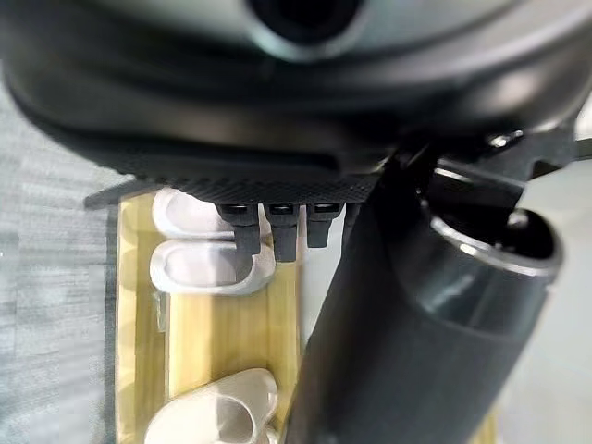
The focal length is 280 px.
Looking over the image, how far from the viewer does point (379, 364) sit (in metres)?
0.06

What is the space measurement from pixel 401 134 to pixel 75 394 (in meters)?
0.83

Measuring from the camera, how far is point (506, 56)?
0.04 meters

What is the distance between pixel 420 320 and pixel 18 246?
0.77m

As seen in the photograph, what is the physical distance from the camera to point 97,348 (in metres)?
0.63

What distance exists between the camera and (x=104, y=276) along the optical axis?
0.65 m

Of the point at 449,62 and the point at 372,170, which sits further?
the point at 372,170

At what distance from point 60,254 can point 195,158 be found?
0.73 metres

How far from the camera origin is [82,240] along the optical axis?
626 mm

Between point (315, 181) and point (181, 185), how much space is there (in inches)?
1.48

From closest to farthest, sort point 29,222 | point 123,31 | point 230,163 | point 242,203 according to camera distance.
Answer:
point 123,31 → point 230,163 → point 242,203 → point 29,222

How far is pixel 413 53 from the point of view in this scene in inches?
1.68

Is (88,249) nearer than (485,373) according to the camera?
No

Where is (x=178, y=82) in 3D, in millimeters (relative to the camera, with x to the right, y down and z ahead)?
(-21, -25, 46)

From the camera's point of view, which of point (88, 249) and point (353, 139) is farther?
point (88, 249)

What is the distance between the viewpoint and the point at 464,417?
0.06 m

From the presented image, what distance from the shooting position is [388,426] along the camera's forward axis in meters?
0.06

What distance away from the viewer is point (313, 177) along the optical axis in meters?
0.07

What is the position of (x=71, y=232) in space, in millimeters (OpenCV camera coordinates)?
(-512, -3, 612)

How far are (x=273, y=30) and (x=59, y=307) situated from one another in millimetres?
771

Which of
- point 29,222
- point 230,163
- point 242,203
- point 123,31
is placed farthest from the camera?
point 29,222

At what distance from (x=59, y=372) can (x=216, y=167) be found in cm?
77.2

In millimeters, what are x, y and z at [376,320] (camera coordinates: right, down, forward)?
(13, 17, 55)
